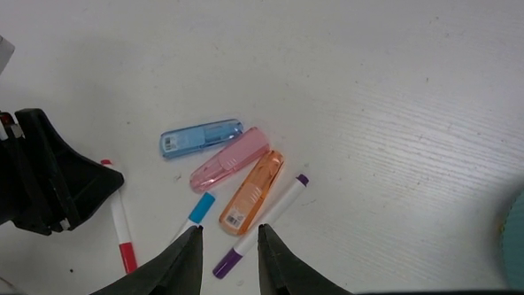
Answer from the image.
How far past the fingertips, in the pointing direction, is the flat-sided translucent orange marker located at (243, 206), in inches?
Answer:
Around 4.3in to go.
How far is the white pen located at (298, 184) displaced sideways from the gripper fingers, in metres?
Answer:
0.056m right, roughly.
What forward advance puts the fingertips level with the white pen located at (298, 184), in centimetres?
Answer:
About 12.2cm, forward only.
